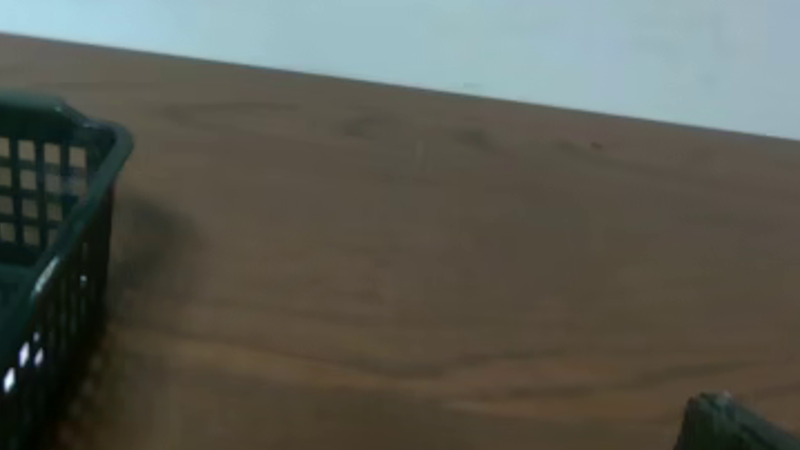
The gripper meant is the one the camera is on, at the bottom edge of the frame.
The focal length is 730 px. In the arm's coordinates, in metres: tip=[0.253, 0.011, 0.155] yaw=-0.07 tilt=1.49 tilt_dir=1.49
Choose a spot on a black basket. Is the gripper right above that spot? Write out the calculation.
Black basket: pixel (16, 226)
Spot straight below the gripper: below the image
Offset right in the image ≈ -0.146 m
Offset up in the image ≈ 0.225 m
Image right, in the arm's axes = (cos(yaw), sin(yaw)) = (cos(-0.07), sin(-0.07)) = (0.998, -0.070)
Image up, in the arm's axes = (-sin(yaw), cos(yaw)) = (0.070, 0.998)
Move = offset right * image right + offset up * image up = -0.146 * (0.998, -0.070) + 0.225 * (0.070, 0.998) = (-0.130, 0.235) m
Target = tip + move = (0.253, 0.011) + (-0.130, 0.235) = (0.123, 0.246) m
Distance to move = sqrt((-0.130)^2 + 0.235^2) = 0.269 m
Lined up (within 0.02 m)? 0.269 >= 0.02, so no
